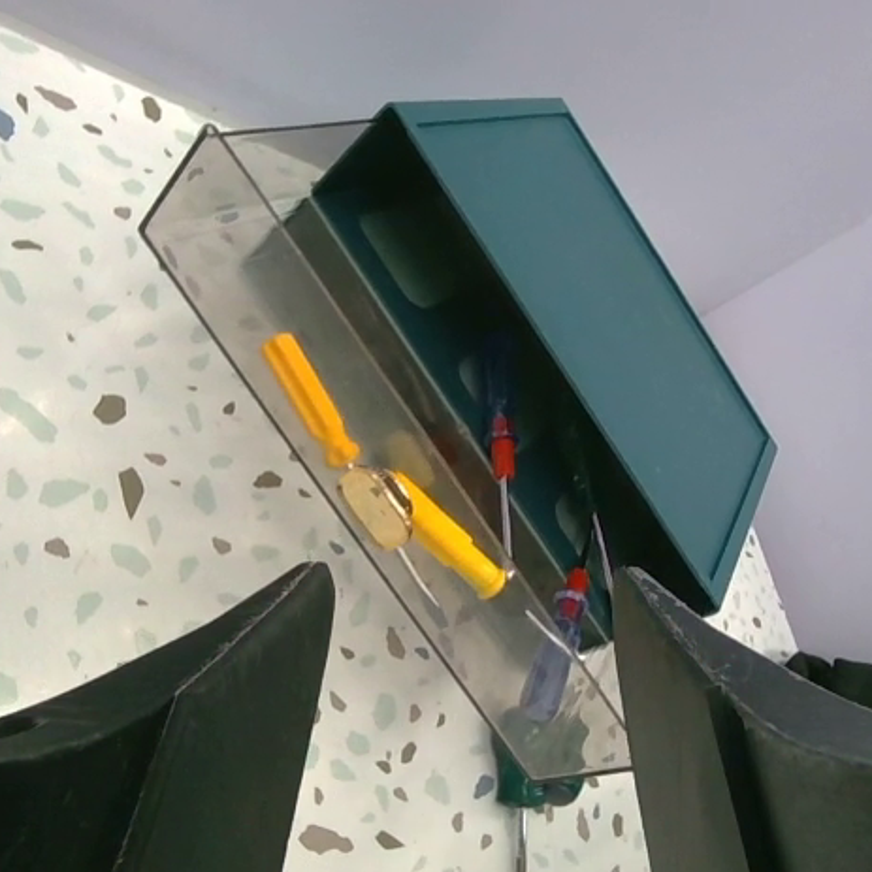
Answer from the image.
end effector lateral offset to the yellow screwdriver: 4 cm to the left.
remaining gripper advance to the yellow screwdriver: 11 cm.
